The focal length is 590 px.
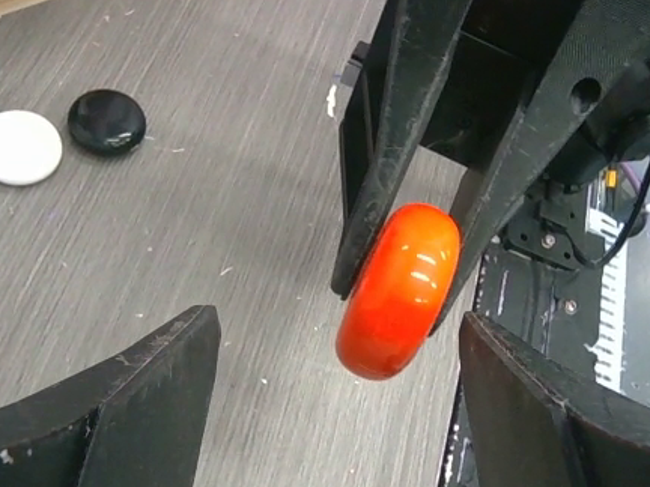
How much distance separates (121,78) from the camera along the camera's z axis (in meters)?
0.428

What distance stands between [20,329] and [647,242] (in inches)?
19.27

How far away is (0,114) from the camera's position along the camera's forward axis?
373 mm

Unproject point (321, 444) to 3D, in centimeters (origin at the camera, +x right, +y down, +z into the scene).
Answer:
(-0.2, 12.5, 36.3)

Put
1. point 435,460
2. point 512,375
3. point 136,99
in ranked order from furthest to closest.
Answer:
point 136,99
point 435,460
point 512,375

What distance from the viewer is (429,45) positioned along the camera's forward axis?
0.160m

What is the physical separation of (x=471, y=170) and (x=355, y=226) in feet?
0.191

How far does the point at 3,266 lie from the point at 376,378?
0.943ft

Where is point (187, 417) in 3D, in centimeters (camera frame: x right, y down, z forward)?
(-2.8, 3.6, 12.1)

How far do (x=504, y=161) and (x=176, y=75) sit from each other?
0.337m

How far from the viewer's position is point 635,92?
14.93 inches

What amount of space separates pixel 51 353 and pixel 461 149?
26.2 cm

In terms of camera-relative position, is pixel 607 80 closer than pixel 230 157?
Yes

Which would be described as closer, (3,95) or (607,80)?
(607,80)

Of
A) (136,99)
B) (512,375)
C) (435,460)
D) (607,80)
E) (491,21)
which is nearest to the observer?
(512,375)

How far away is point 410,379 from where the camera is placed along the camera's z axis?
0.396 metres

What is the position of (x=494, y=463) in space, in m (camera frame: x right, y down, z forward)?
(0.034, 0.044, 0.115)

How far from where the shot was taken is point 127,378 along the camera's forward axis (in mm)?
96

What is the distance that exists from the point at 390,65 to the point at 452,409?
0.959 ft

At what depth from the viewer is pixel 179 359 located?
0.116 m

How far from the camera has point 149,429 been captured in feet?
0.321

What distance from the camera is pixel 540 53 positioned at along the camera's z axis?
180 mm

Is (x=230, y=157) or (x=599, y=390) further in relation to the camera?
(x=230, y=157)
